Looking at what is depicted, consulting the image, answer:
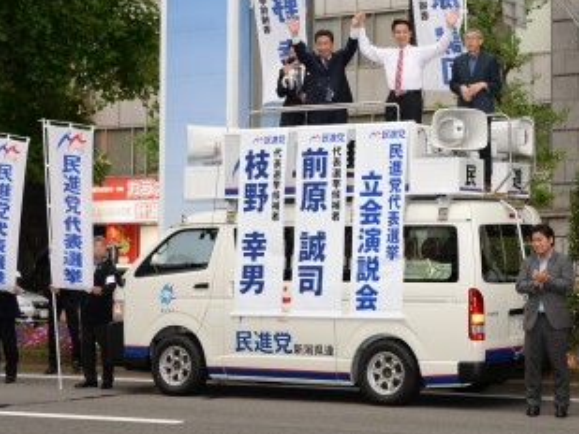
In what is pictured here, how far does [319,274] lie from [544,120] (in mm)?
18444

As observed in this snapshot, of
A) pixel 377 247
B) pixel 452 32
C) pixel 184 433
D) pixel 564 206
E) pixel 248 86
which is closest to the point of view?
pixel 184 433

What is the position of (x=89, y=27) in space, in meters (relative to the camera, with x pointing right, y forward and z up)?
(-3.59, 27.10, 3.41)

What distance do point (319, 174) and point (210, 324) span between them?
2.03m

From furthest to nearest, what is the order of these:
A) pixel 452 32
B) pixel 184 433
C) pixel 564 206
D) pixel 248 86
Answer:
pixel 564 206, pixel 248 86, pixel 452 32, pixel 184 433

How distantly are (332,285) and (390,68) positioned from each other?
280 cm

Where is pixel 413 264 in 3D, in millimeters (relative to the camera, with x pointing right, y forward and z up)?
(1220, 14814, -472)

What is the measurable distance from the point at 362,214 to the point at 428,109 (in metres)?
23.3

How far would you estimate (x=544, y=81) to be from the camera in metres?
39.6

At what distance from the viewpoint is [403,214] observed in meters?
14.9

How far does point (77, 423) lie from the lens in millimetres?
13297

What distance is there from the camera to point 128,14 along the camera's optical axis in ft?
92.4

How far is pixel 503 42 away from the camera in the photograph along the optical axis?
30.5 metres

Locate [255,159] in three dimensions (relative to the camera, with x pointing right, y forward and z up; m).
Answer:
(-0.36, 15.95, 0.61)

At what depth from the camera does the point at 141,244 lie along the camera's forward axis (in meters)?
50.7

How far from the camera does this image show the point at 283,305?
15.5 meters

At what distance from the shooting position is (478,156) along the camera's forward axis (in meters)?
15.3

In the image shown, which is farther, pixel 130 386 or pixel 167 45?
pixel 167 45

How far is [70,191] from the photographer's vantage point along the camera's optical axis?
62.3 feet

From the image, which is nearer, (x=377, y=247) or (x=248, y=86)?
(x=377, y=247)

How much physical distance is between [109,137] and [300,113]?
34157mm

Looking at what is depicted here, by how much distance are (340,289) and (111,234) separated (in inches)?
1431

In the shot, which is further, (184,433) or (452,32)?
(452,32)
